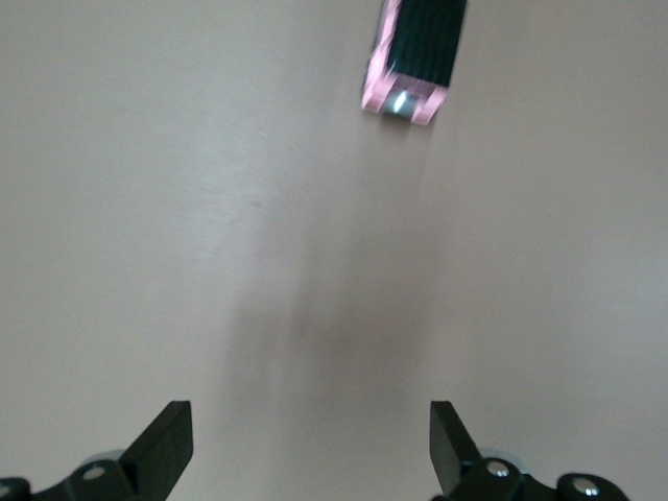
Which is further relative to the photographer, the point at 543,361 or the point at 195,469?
the point at 543,361

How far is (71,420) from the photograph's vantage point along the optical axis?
273 millimetres

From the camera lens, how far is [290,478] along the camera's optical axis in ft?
0.97

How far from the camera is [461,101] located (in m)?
0.30

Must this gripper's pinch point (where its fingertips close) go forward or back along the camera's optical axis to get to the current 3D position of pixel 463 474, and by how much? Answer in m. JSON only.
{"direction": "back", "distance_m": 0.056}

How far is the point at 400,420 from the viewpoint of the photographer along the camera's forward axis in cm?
30.4

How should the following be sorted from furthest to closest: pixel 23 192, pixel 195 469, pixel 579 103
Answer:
1. pixel 579 103
2. pixel 195 469
3. pixel 23 192

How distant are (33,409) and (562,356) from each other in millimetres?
386

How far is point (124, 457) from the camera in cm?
11.4

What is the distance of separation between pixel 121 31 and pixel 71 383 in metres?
0.24

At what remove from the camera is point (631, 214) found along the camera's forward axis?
319 millimetres

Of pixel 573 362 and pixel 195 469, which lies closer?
pixel 195 469

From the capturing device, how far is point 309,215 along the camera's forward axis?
0.29 m

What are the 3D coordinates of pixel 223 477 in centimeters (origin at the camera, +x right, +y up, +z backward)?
(-8.2, -16.0, -28.9)

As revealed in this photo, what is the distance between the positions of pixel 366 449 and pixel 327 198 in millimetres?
188

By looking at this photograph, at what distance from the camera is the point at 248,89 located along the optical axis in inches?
10.85

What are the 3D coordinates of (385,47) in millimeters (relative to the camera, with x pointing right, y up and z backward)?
(30, 128, -248)

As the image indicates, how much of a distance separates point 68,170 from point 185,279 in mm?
103

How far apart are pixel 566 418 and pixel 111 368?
34.6cm

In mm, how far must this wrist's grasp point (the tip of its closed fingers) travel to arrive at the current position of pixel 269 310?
130

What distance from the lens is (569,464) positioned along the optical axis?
32.5cm

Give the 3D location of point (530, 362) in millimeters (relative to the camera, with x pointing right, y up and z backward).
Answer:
(152, -84, -315)

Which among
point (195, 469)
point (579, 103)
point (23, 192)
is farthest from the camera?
point (579, 103)

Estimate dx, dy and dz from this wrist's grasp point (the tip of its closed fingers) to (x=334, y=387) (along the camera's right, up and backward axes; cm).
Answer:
(0.8, -3.5, -13.2)

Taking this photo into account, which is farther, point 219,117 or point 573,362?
point 573,362

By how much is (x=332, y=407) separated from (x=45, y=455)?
19.7 cm

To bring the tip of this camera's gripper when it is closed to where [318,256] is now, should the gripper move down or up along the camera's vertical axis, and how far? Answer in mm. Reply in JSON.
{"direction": "up", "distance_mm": 61}
